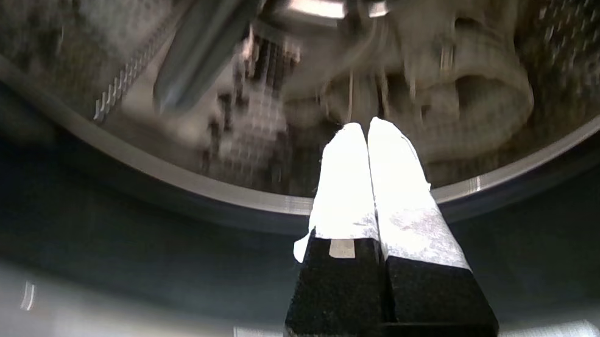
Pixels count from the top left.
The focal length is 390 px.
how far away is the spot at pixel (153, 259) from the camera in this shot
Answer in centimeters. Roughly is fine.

27

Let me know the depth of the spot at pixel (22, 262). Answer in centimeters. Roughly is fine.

23

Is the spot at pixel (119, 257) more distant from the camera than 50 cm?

no

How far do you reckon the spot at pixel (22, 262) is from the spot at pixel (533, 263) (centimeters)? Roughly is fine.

29

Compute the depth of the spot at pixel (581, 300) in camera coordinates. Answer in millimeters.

198

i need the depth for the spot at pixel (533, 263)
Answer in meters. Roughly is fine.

0.21

